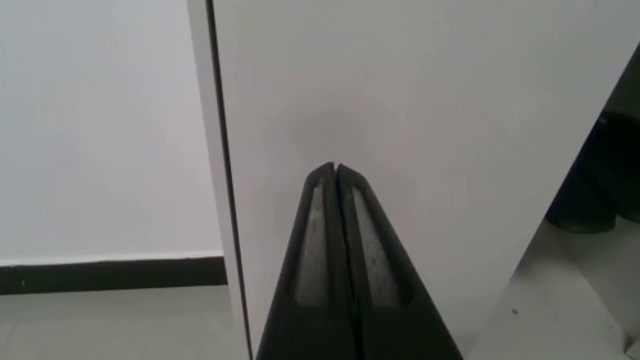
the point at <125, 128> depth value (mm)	498
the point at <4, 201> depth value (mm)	542
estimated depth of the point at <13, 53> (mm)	432
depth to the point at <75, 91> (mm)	463
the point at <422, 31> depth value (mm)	202
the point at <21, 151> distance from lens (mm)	501
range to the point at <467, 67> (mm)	218
